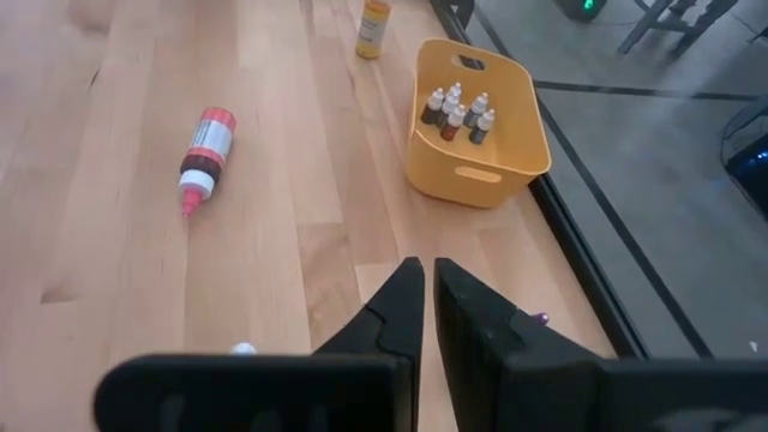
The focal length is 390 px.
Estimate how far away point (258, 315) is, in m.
0.313
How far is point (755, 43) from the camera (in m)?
3.584
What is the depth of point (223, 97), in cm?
44.5
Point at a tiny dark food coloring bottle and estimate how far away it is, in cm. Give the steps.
Location: (433, 106)
Edge pixels: (426, 122), (441, 88)
Span in pixels = √((441 - 426)² + (122 - 88)²) = 37 px
Physical span ≈ 4.5 cm
Distance from the camera = focal length · physical span / span in pixels = 390 · 4.5 / 37 = 47.4 cm
